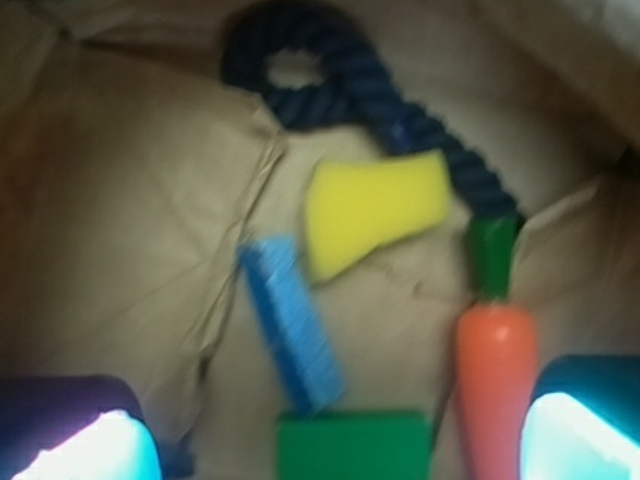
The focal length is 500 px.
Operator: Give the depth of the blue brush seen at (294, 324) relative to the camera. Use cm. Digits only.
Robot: 17.9
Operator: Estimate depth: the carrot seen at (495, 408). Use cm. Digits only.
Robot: 18.0
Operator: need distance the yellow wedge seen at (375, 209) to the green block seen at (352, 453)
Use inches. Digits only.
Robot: 3.8
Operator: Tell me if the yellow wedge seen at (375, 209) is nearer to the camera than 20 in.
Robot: yep
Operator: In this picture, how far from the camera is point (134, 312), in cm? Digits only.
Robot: 20.0
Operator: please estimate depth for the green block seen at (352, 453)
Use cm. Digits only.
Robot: 19.3
